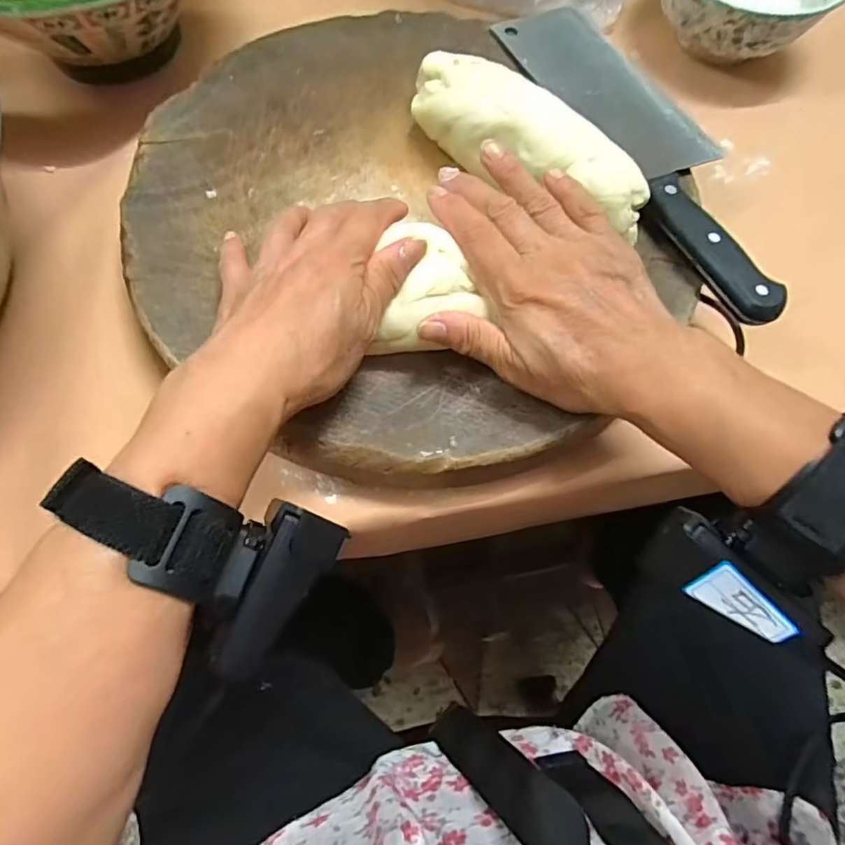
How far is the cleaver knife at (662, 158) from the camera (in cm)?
35.8
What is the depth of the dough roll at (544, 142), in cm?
33.1
